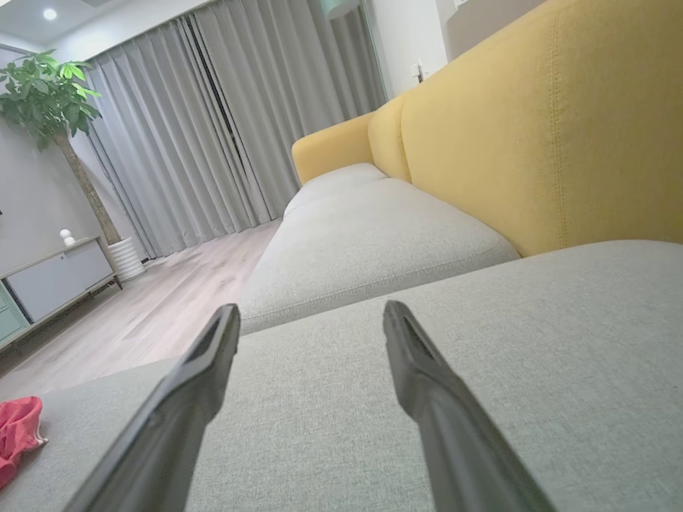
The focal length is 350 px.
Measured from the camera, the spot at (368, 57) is 3358 millimetres away.
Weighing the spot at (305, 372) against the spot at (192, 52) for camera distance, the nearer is the spot at (305, 372).
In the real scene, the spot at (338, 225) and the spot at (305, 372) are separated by 620 millimetres, point to point.
